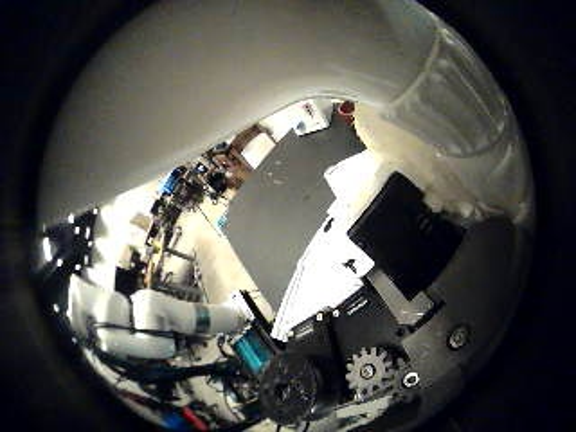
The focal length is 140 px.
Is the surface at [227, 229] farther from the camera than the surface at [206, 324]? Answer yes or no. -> yes
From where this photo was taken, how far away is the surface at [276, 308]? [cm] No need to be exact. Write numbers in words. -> twenty-eight centimetres
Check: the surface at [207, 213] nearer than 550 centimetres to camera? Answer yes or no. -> yes
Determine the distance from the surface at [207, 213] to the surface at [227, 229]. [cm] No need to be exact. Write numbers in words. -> two hundred sixty-nine centimetres
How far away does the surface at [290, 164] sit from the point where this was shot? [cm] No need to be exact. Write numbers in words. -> fifty-two centimetres
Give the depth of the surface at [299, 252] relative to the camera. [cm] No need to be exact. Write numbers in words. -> thirty-two centimetres
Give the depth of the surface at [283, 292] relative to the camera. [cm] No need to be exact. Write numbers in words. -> twenty-nine centimetres
